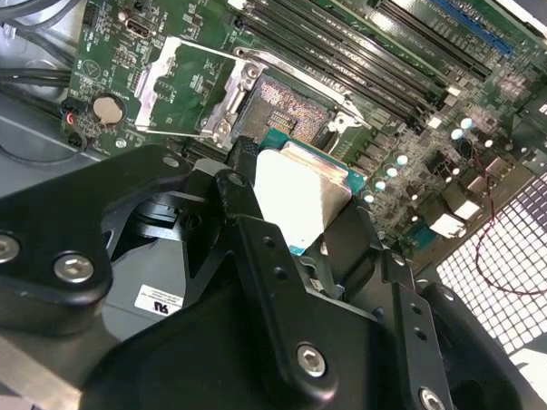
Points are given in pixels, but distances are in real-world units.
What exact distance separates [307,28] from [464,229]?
18.9 centimetres

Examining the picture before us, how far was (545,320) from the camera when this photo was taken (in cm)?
20.0

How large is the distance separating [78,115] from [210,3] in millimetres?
127

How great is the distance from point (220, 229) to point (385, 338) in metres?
0.049

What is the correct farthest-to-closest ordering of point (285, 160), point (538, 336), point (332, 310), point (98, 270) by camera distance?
point (538, 336) > point (285, 160) > point (332, 310) > point (98, 270)

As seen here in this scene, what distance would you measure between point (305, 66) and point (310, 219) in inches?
5.07

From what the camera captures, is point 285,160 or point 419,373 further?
point 285,160

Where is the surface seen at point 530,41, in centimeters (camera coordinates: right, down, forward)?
(12.1, -7.7, 16.8)

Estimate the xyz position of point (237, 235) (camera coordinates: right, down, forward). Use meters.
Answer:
(-0.009, 0.007, 0.086)

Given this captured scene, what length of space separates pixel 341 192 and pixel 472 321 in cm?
6.5

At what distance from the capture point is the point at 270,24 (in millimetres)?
222

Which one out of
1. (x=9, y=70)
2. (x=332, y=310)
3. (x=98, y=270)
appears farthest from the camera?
(x=9, y=70)

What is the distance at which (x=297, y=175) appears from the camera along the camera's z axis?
5.50 inches

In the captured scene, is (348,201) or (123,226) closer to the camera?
(123,226)

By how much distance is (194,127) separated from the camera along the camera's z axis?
0.266m

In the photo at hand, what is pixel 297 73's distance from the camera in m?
0.240

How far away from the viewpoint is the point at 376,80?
0.241 m

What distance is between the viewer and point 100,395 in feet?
0.168

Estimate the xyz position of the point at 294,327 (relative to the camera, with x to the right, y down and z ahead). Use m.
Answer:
(0.004, 0.022, 0.066)

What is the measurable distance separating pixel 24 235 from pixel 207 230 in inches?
2.10

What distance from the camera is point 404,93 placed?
0.803ft

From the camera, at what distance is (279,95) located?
0.247 m

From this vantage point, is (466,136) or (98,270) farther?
(466,136)
